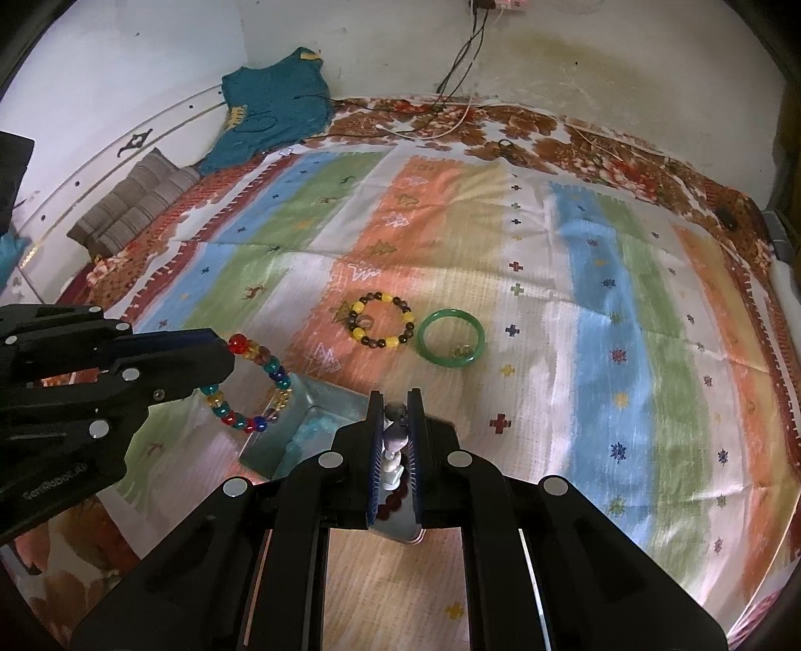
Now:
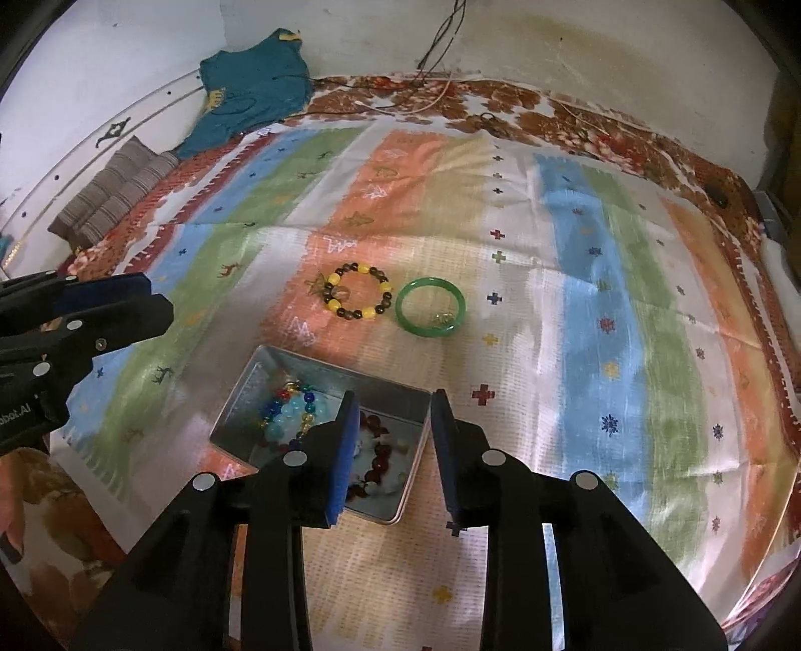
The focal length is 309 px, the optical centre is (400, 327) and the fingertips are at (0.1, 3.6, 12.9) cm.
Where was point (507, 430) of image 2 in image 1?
[522, 457]
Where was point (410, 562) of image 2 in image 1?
[425, 579]
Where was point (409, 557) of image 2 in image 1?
[425, 575]
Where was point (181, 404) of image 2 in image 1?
[205, 422]
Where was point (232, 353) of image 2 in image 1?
[257, 376]
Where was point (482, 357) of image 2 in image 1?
[500, 388]
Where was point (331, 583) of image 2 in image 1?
[349, 598]
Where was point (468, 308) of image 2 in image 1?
[486, 340]
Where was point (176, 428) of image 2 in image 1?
[199, 446]
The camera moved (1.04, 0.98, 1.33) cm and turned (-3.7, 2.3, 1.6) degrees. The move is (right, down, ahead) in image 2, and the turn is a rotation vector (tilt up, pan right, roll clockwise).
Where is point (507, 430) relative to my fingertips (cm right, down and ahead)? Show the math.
Same point in image 1: (522, 457)
Lens distortion: too large to triangulate
Estimated depth ≈ 23.5 cm
Right of the camera ≈ 8.9 cm
Down from the camera ≈ 8.5 cm
From the fingertips = (right, down, depth) - fingertips = (8.9, 8.5, 23.5) - (0.1, 3.6, 12.9) = (8.8, 4.9, 10.6) cm
Would closing now pinch that exact spot? no
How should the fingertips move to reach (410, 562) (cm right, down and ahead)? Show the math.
Same point in image 1: (425, 579)
Lens distortion: too large to triangulate
Estimated depth ≈ 17.9 cm
Right of the camera ≈ 0.8 cm
Down from the camera ≈ 17.3 cm
From the fingertips = (right, down, depth) - fingertips = (0.8, 17.3, 17.9) - (0.1, 3.6, 12.9) = (0.7, 13.7, 5.0) cm
Would closing now pinch that exact spot? no
